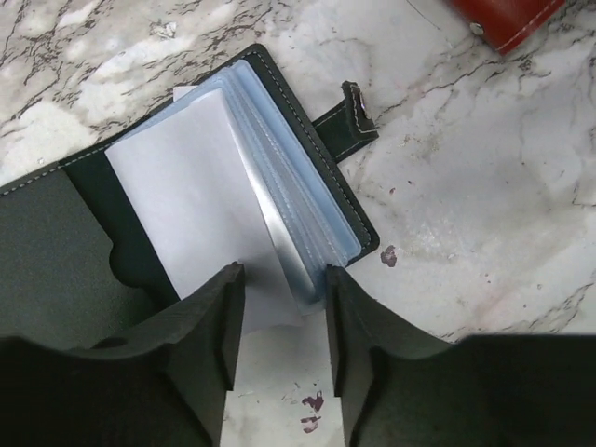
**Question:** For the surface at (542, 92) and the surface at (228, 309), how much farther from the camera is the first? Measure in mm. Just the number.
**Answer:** 43

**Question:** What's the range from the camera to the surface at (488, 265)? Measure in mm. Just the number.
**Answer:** 170

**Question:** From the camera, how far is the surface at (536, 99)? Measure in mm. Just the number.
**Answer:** 163

